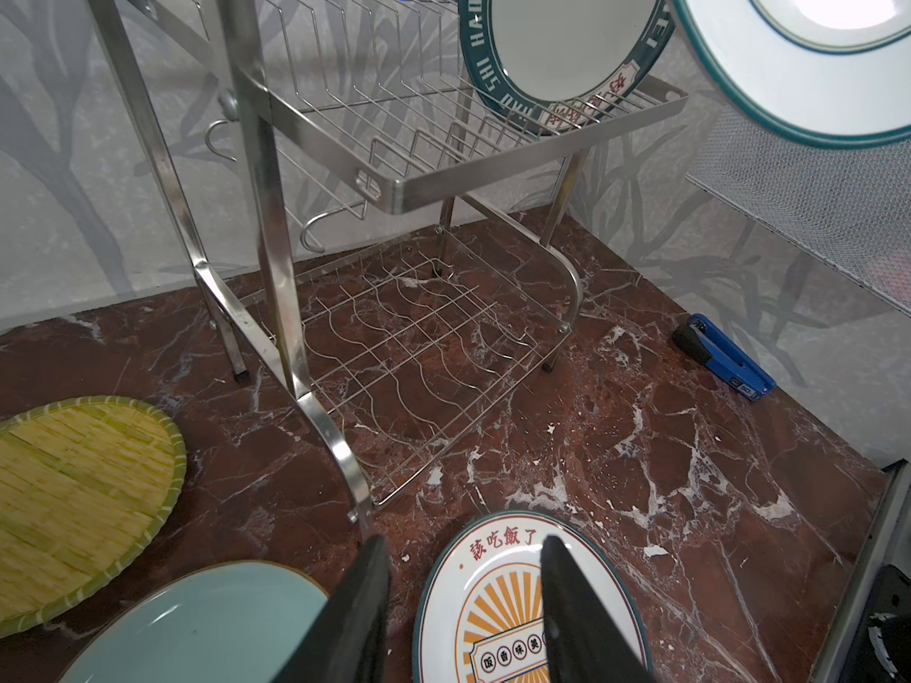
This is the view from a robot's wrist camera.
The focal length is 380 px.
Out of the white orange-sunburst plate located at (478, 641) and the steel dish rack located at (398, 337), the TCP is closer to the white orange-sunburst plate.
